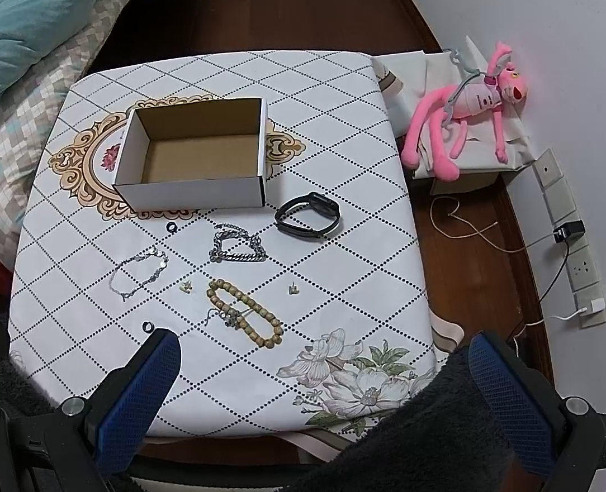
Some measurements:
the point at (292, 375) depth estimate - 14 in
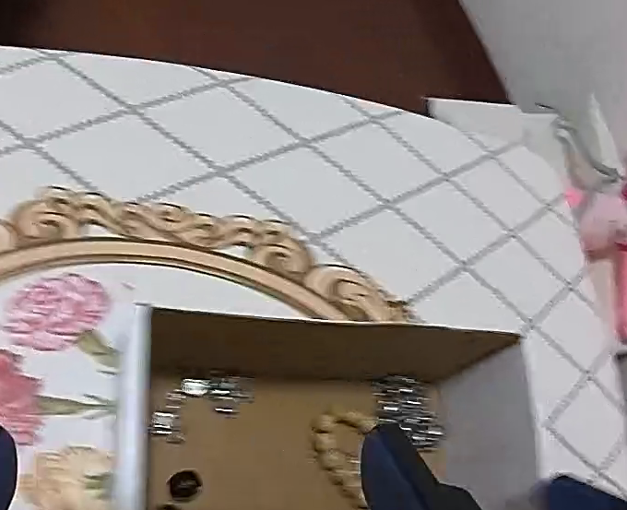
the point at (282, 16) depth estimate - 44 in
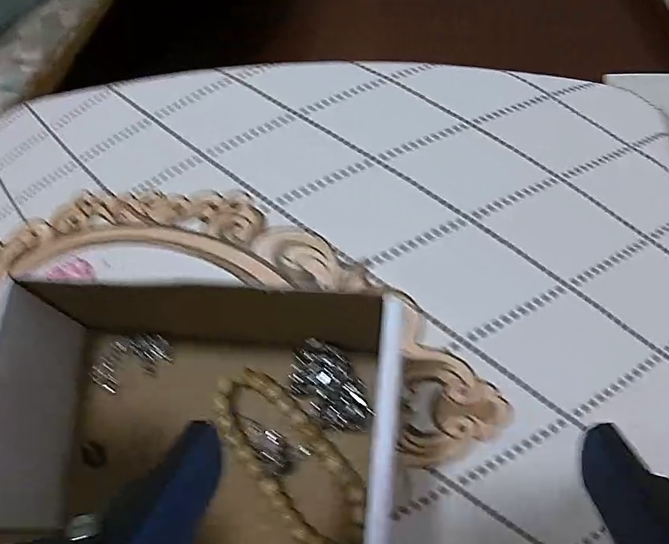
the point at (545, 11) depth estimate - 37 in
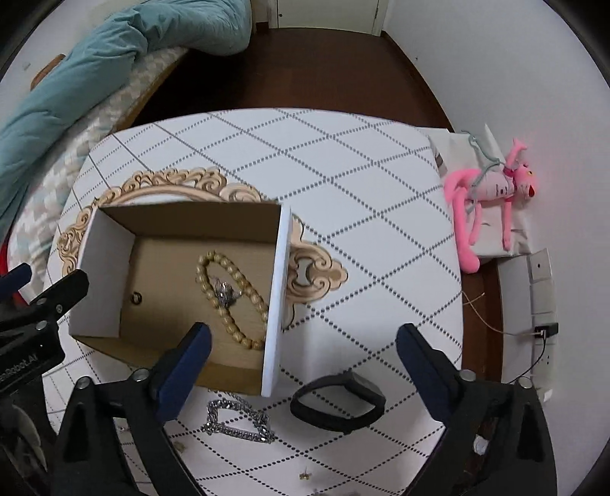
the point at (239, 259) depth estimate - 8 in
